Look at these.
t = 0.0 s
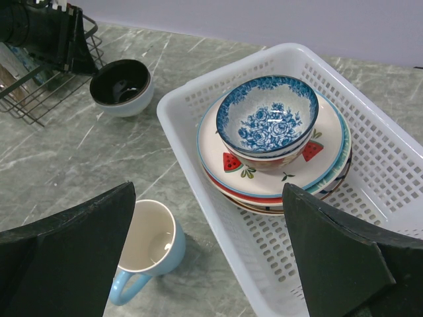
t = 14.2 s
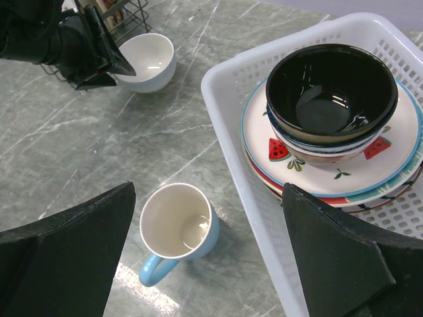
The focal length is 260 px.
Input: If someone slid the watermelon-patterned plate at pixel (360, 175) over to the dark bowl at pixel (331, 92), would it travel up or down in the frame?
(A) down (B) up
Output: B
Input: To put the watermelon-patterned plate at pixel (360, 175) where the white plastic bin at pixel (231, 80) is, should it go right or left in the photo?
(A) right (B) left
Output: B
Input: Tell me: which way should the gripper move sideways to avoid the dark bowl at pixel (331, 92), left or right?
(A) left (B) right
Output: A
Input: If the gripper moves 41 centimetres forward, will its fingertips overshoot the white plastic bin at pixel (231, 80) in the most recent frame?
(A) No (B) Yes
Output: B
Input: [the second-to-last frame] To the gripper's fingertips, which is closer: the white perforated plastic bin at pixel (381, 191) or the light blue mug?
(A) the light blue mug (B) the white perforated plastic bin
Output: A
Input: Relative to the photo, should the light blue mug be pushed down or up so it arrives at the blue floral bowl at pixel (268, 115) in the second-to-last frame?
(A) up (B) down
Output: A
